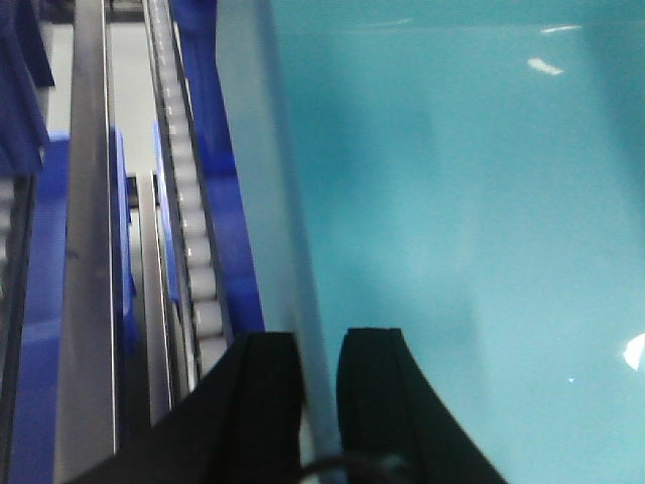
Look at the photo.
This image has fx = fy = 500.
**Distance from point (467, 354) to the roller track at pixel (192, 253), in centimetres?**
Roughly 29.7 cm.

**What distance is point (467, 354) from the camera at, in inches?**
The depth is 8.0 in.

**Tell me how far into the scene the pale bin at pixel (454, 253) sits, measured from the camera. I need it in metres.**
Roughly 0.209 m.

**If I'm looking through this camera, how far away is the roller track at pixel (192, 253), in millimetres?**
446 mm or so.

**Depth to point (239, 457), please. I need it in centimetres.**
Depth: 7.2 cm.

